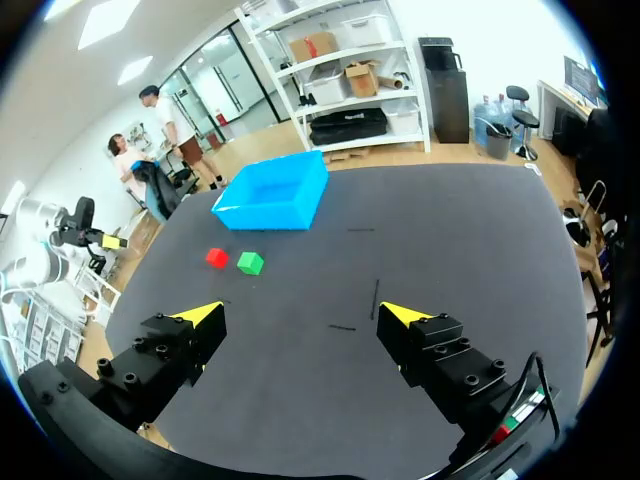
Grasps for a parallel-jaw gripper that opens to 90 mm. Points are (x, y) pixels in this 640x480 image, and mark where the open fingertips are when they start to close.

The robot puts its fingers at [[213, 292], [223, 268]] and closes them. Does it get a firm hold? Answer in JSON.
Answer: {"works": false, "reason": "misses"}

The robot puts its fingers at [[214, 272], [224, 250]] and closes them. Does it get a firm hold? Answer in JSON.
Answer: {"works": true}

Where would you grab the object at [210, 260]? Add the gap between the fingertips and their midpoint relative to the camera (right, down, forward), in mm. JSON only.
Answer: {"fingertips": [[211, 270], [228, 250]], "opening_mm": 58, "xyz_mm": [-190, 57, 421]}

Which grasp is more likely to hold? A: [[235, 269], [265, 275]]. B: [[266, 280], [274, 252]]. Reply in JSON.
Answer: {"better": "A", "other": "misses"}

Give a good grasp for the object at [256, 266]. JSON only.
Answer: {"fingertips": [[235, 270], [272, 261]]}

